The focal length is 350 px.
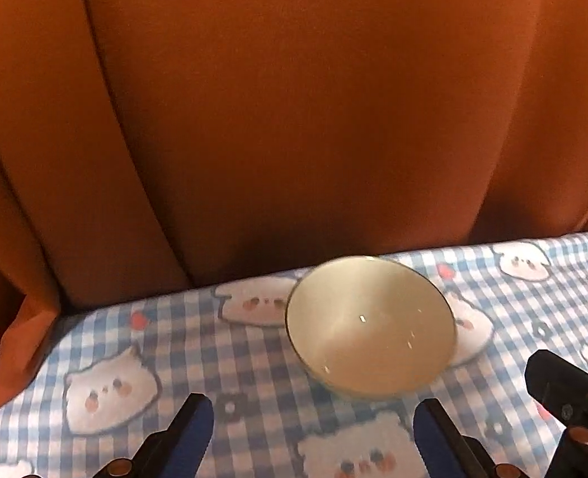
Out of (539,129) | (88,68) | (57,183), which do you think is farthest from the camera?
(539,129)

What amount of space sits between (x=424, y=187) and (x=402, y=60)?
0.470 ft

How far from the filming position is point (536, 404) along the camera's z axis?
0.241 metres

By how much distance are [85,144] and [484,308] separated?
0.405 meters

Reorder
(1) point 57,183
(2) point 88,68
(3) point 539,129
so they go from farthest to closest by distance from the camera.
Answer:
(3) point 539,129, (1) point 57,183, (2) point 88,68

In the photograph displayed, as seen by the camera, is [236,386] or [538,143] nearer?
[236,386]

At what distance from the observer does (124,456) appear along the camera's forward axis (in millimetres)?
215

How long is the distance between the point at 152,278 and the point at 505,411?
0.366 metres

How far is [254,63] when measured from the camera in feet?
0.724

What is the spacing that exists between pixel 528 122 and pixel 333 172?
22.7cm

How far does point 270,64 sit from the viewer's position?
0.224 metres

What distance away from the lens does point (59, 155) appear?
0.198 m

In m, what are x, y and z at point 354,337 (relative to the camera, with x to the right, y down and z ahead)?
(0.051, 0.082, 0.276)

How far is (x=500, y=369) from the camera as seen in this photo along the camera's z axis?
275 millimetres

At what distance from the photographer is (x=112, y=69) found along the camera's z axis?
0.621 feet

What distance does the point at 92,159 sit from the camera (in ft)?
0.704

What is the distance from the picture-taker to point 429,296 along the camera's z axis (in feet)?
0.856

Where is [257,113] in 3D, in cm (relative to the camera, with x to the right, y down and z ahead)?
(-2.8, -9.6, 24.9)

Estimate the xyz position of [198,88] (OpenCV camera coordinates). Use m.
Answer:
(-0.067, -0.109, 0.222)

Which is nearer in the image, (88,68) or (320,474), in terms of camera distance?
(88,68)

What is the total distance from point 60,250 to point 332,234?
0.266 m

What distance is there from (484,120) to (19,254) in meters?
0.430

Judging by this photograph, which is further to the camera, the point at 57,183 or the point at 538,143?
the point at 538,143
